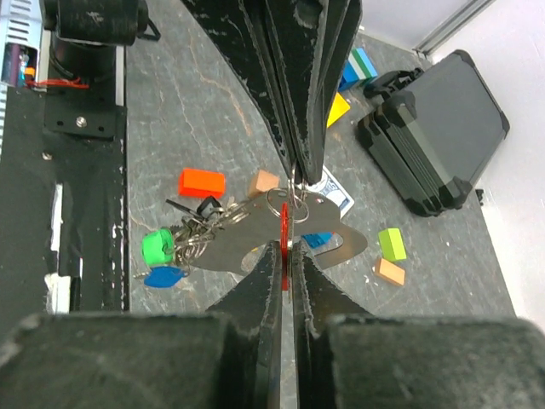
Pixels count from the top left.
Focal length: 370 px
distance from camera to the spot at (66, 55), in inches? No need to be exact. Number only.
16

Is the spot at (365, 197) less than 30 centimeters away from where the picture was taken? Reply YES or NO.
NO.

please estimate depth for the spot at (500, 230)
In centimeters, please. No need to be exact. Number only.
75

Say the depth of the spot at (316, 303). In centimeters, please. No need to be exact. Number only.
8

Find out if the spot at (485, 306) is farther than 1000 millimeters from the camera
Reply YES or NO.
NO.

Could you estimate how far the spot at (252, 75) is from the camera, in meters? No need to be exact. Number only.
0.13

